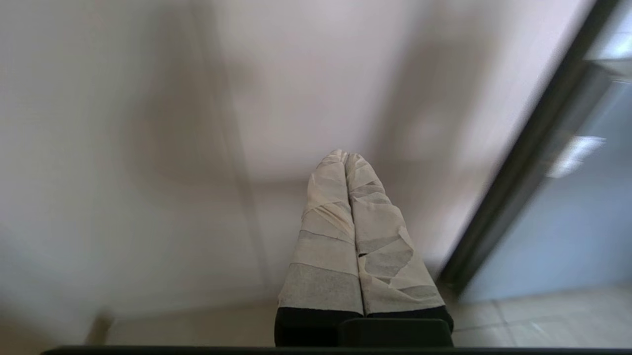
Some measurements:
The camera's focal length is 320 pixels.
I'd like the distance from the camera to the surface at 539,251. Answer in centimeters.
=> The surface at 539,251 sits about 76.6 centimeters away.
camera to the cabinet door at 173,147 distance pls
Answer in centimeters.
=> It's roughly 50.1 centimeters from the lens.
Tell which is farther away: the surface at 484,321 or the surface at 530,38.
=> The surface at 484,321, I'd say.
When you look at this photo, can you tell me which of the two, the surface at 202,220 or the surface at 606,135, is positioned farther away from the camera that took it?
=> the surface at 202,220
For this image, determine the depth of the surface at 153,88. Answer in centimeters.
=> Around 42.4 centimeters.
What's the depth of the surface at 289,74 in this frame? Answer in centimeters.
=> Close to 43.2 centimeters.
